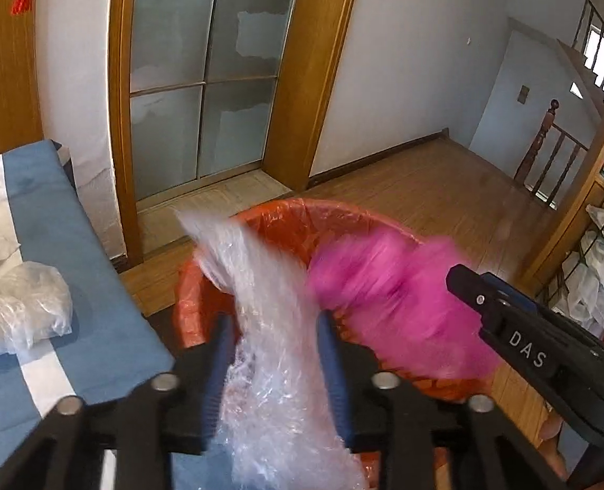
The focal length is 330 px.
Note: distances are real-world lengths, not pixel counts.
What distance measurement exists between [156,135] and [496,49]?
15.393ft

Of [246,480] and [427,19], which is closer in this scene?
[246,480]

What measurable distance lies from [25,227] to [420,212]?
2.025 meters

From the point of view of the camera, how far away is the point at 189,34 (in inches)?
39.82

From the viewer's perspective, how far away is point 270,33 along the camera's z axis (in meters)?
1.291

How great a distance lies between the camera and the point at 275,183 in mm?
1785

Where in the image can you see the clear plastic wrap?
(271, 319)

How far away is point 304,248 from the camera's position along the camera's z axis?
1.207 feet

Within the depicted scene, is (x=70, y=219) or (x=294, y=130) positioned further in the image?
(x=294, y=130)

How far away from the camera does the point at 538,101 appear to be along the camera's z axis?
3.598 meters

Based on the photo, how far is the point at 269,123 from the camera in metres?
1.683

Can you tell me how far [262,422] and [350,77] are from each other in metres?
1.679

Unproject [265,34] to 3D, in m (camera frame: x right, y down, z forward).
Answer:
(-0.152, -0.984, 1.276)

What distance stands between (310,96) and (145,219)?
3.131 feet

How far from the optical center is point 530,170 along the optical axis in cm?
331.7

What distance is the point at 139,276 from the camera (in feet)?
3.645

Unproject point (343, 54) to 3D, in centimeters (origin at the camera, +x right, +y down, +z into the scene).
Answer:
(21.3, -90.5, 134.6)

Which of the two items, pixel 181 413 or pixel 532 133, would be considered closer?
pixel 181 413
